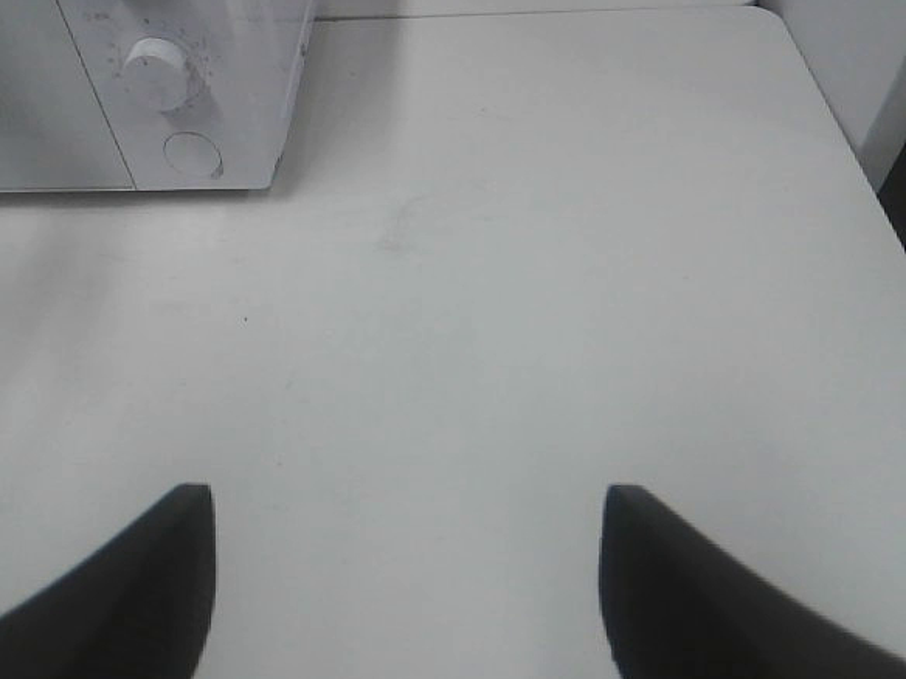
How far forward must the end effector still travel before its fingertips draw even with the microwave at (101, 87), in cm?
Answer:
38.9
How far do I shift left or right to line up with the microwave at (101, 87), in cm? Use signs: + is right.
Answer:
-17.5
